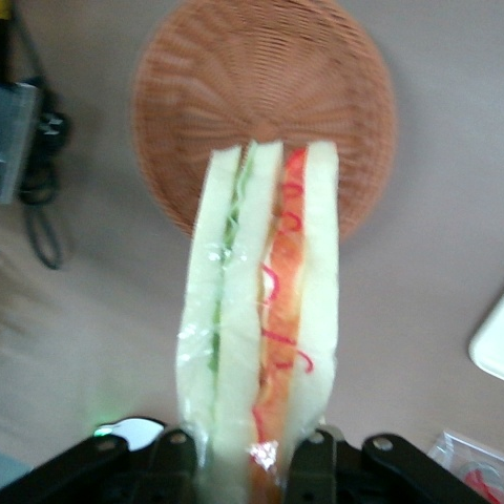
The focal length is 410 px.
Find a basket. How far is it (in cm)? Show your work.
Position in the image: (233, 72)
Endpoints: (133, 119), (395, 119)
Size in pixels = 395 - 133 = 262 px
True size ≈ 28.7 cm
Distance = focal length * true size / size in pixels = 410 * 28.7 / 262 = 44.9 cm
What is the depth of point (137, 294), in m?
0.603
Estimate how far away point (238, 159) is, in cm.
13.5
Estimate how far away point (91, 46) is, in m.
0.491
